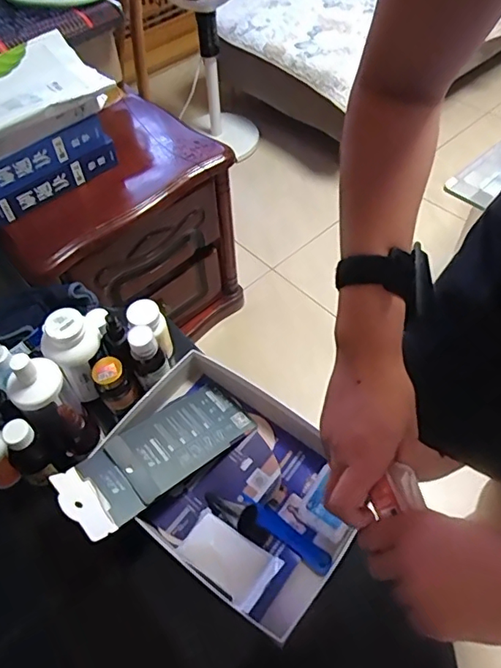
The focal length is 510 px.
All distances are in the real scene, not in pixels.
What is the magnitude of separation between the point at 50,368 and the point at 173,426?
0.17 meters

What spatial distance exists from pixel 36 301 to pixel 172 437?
1.062 feet

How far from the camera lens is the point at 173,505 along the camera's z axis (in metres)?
0.62

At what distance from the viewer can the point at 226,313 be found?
4.756ft

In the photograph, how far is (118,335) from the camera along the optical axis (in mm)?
646

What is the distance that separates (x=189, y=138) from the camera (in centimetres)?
111.5

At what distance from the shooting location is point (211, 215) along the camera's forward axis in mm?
1154

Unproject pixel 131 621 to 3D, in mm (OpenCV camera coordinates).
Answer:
(-252, 599, 1100)

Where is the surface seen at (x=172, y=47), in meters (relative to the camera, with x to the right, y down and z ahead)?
(-0.350, -1.289, 2.161)

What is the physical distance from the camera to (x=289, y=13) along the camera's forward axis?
1703mm

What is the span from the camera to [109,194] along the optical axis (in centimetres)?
111.8

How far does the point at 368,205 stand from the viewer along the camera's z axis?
39.6 cm

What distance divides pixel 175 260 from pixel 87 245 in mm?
279

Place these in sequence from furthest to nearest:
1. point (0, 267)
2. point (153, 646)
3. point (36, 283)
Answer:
point (153, 646), point (0, 267), point (36, 283)

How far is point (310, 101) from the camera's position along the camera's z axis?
191.9 centimetres

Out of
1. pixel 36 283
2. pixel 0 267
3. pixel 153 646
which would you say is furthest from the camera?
pixel 153 646

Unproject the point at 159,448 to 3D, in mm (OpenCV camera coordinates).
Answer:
(-111, 139, 625)

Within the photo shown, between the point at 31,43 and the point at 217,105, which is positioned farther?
the point at 217,105

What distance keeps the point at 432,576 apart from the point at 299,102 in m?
1.89

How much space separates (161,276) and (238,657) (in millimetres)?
831

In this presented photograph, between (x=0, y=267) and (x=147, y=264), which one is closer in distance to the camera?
(x=0, y=267)

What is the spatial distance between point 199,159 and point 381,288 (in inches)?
29.95

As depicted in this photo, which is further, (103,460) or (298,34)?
(298,34)
